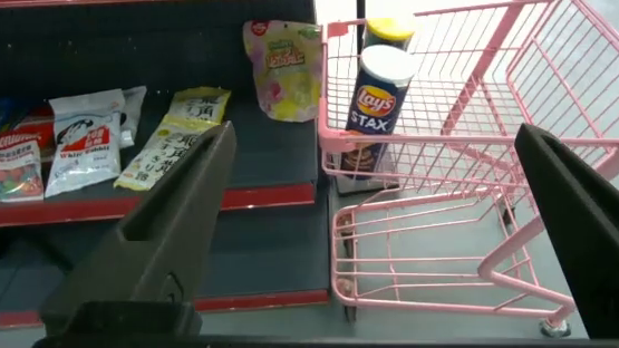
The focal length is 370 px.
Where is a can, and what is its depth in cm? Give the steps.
Pixel: (387, 30)
Endpoints: (365, 32), (413, 32)
Span in pixels = 413 - 365 = 48 px
Real span ≈ 6.5 cm
Distance = focal length · real span / span in pixels = 370 · 6.5 / 48 = 50.1 cm
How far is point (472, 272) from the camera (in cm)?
110.5
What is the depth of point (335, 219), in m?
1.084
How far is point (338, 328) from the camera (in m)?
0.993
